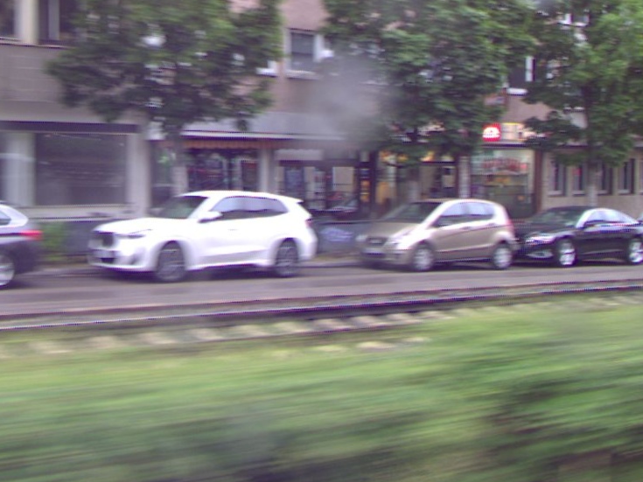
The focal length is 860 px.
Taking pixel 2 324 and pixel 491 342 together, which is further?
pixel 2 324

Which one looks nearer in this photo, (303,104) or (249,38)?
(249,38)

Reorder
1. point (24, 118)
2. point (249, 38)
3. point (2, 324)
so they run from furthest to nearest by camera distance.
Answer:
point (24, 118)
point (249, 38)
point (2, 324)

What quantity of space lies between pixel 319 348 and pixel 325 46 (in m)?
14.5

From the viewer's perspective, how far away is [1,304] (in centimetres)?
1087

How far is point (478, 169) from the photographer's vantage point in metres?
35.4

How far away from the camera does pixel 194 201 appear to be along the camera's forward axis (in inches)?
618

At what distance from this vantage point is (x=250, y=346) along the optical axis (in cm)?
884

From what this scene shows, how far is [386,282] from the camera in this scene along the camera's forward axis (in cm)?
1542

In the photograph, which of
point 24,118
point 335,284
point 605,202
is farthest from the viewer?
point 605,202

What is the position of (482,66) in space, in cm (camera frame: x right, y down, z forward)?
(388, -418, 2214)

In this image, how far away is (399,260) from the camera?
20.5m

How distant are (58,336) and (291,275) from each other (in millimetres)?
7709

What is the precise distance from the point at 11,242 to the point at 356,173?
1658cm

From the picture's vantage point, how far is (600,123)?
27.0 meters

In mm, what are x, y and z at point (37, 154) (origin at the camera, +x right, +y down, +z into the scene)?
(-9356, -2717, 27257)

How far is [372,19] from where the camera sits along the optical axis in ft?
78.1

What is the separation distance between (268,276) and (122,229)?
2.84 meters

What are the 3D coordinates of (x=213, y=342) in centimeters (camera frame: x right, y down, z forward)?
(-110, 97, 859)

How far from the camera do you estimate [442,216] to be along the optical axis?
19.8 metres

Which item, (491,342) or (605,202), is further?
(605,202)

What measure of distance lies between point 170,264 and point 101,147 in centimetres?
964

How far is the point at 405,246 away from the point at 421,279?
313 centimetres
